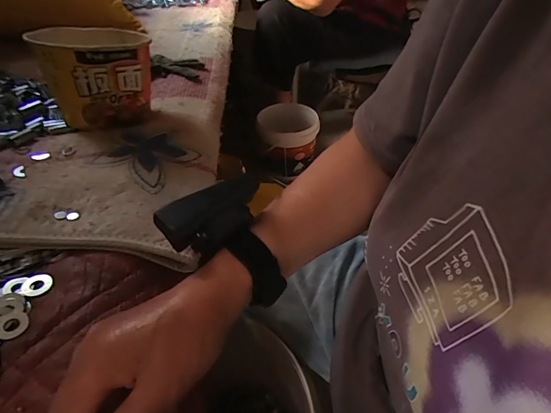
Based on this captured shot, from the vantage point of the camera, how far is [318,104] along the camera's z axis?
4.839 ft

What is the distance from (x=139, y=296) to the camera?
1.100 ft

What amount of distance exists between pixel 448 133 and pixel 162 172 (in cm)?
34.6

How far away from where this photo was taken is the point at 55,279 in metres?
0.328

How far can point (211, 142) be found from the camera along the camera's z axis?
20.92 inches

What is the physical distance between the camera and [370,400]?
261 mm

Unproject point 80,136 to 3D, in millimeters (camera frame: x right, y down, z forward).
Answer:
(-252, -91, 496)

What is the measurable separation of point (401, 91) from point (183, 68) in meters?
0.529

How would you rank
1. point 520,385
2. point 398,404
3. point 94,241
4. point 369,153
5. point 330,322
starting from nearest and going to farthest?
point 520,385 → point 398,404 → point 369,153 → point 94,241 → point 330,322

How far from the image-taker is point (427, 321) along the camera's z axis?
18.7cm

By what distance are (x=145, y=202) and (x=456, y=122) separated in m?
0.331

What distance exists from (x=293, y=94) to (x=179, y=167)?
967 millimetres

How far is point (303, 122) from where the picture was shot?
123.5 centimetres

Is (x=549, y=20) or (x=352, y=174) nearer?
(x=549, y=20)

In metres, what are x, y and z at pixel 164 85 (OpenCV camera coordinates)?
(-0.190, -0.210, 0.643)

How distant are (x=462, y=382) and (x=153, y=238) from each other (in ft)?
0.974

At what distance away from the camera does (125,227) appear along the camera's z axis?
371mm

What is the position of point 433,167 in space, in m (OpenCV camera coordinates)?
(0.094, -0.023, 0.204)

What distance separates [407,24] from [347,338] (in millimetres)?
1303

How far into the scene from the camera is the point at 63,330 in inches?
11.55

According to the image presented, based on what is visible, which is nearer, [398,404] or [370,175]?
[398,404]

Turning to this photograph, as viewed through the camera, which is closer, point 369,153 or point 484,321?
point 484,321

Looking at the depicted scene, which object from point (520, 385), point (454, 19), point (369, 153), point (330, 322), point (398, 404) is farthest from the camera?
point (330, 322)
